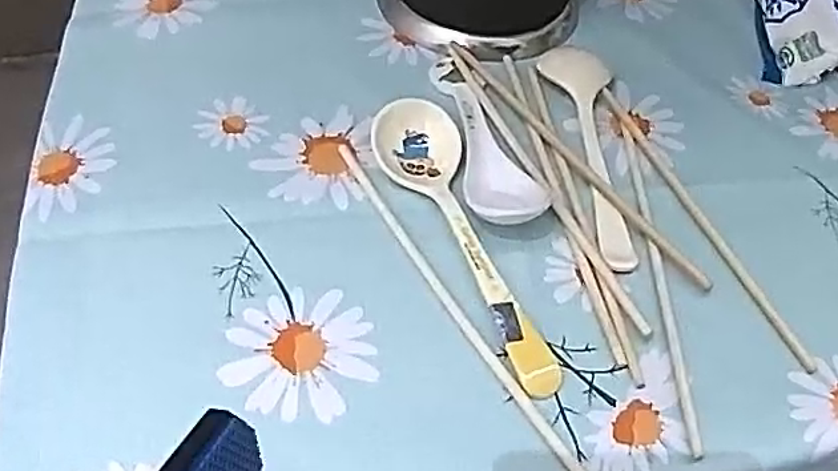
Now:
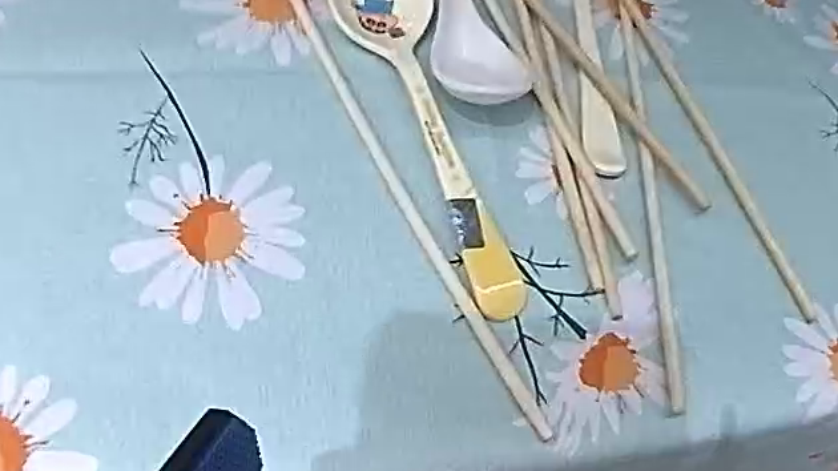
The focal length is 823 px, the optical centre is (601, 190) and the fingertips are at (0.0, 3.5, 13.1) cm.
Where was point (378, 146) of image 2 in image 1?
[428, 268]
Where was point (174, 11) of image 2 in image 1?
[245, 171]
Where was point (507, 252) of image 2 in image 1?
[543, 342]
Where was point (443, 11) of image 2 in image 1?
[470, 150]
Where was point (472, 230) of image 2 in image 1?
[513, 328]
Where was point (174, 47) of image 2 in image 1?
[250, 201]
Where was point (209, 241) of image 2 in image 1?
[298, 356]
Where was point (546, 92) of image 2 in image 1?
[563, 207]
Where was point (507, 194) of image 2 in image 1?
[539, 296]
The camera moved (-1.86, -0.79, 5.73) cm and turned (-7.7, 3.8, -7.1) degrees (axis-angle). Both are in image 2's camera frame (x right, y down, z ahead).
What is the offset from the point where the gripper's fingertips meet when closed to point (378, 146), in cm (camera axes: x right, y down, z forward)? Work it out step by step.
Same point in image 1: (428, 268)
Lens distortion: too large to triangulate
Depth by eye ≈ 27.6 cm
Right of the camera ≈ -7.7 cm
Down from the camera ≈ -1.5 cm
From the fingertips = (right, down, depth) - fingertips = (-7.7, -1.5, 27.6) - (0.0, 3.5, 13.1) = (-7.7, -5.0, 14.5) cm
Would the fingertips close on that exact spot? no
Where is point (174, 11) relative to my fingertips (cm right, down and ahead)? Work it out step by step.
Same point in image 1: (245, 171)
Lens distortion: too large to triangulate
Depth by eye ≈ 27.8 cm
Right of the camera ≈ -16.2 cm
Down from the camera ≈ -6.8 cm
From the fingertips = (right, down, depth) - fingertips = (-16.2, -6.8, 27.8) - (0.0, 3.5, 13.1) = (-16.2, -10.3, 14.7) cm
Would the fingertips close on that exact spot? no
